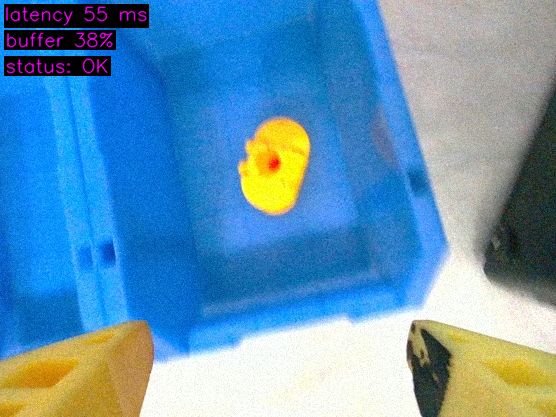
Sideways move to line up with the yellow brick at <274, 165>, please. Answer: Left 0.2 centimeters.
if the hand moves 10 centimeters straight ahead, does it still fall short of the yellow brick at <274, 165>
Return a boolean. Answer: True
